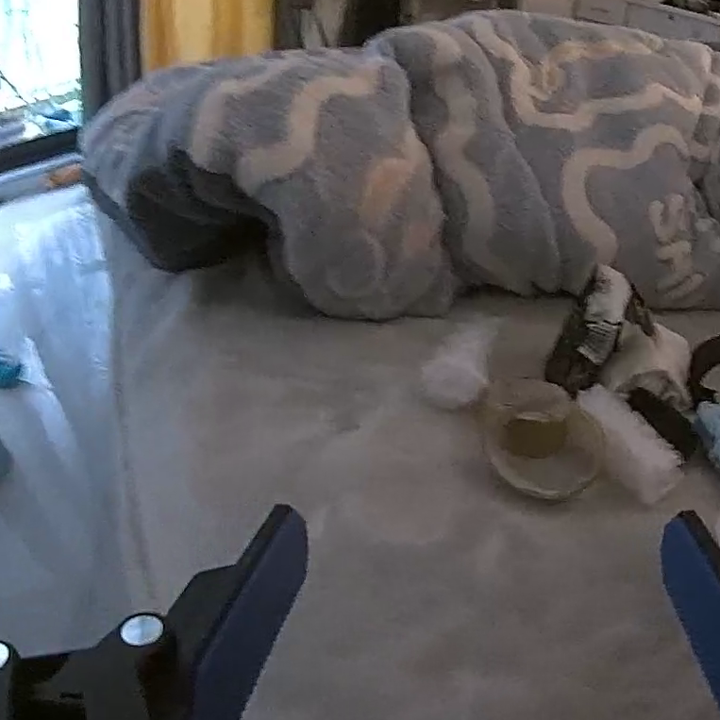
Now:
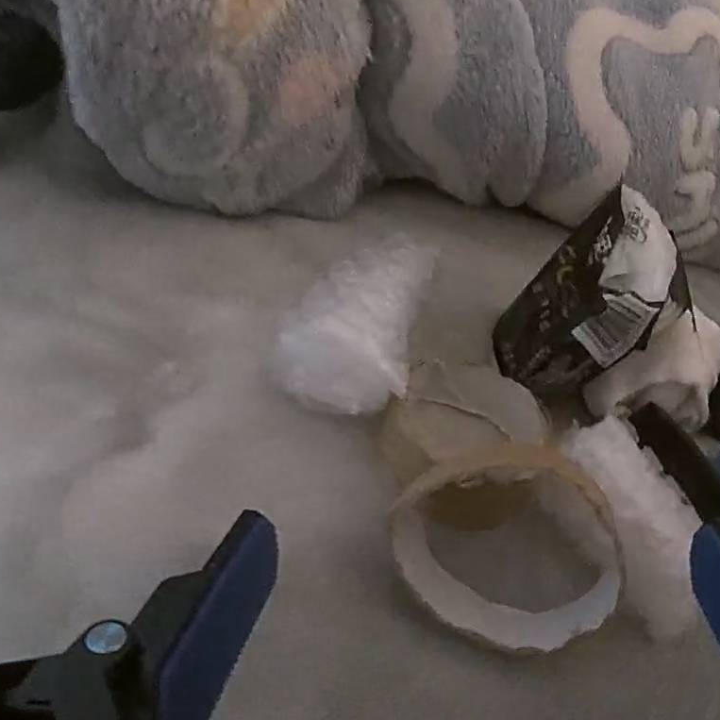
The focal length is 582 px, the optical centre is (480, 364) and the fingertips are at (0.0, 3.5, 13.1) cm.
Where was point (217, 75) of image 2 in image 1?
[367, 241]
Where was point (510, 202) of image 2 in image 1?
[549, 289]
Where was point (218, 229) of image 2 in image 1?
[371, 328]
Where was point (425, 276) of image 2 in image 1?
[494, 333]
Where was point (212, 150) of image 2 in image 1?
[367, 280]
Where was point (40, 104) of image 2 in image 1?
[229, 263]
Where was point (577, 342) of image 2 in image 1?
[581, 354]
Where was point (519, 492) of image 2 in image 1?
[555, 433]
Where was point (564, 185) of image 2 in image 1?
[579, 271]
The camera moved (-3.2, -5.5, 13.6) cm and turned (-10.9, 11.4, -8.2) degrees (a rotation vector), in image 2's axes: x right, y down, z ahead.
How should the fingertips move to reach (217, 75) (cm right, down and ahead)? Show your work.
Match in image 1: (367, 241)
Lens distortion: too large to triangulate
Depth by eye: about 13.7 cm
Right of the camera: about -7.4 cm
Down from the camera: about -8.1 cm
From the fingertips = (right, down, depth) - fingertips = (-7.4, -8.1, 13.7) - (0.0, 3.5, 13.1) = (-7.4, -11.6, 0.6) cm
Between the fingers? no
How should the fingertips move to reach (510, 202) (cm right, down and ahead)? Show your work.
Match in image 1: (549, 289)
Lens distortion: small
Corrected for the turn = (549, 289) rotated by (10.9, -11.4, 8.2) degrees = (452, 176)
Shift in x = 452 - 510 = -58 px
Pixels from centre = 452 - 480 = -28 px
Depth = (focal length * move right - pixels from centre * move ahead) / shift = (582 * (-3.2) - (-28) * 13.6) / (-58) = (-1862.4 - (-380.8)) / (-58) = -1481.6 / (-58) = 25.5 cm
Right of the camera: about 1.4 cm
Down from the camera: about -7.3 cm
From the fingertips = (right, down, depth) - fingertips = (1.4, -7.3, 25.5) - (0.0, 3.5, 13.1) = (1.4, -10.8, 12.4) cm
Between the fingers? no
